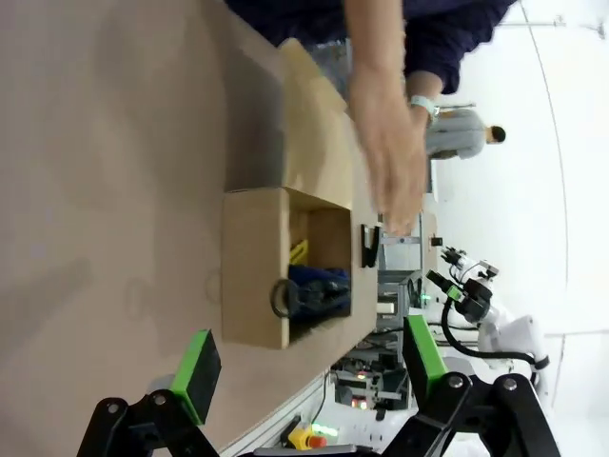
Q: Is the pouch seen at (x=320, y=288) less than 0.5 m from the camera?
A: yes
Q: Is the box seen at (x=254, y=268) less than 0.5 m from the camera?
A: yes
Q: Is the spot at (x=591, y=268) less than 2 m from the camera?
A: no
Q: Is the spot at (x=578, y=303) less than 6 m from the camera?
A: yes
